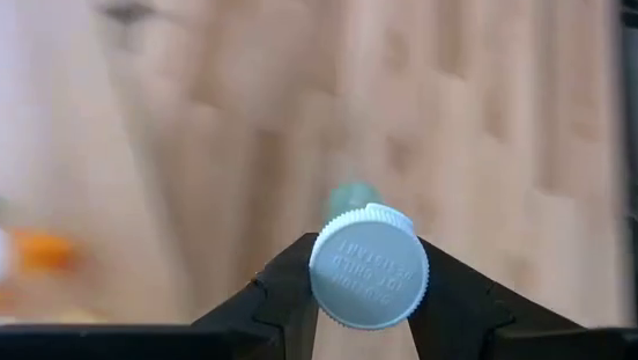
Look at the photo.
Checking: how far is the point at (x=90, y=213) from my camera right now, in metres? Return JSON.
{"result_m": 0.217}
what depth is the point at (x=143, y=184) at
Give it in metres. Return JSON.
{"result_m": 0.223}
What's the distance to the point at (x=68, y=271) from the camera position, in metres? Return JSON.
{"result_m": 0.211}
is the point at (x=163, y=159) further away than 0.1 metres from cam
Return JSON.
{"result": true}
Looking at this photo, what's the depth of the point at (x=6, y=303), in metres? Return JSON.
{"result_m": 0.205}
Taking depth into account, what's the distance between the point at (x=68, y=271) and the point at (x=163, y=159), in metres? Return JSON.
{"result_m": 0.080}
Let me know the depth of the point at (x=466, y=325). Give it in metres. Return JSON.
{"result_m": 0.063}
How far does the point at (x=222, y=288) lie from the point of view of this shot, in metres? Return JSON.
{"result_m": 0.216}
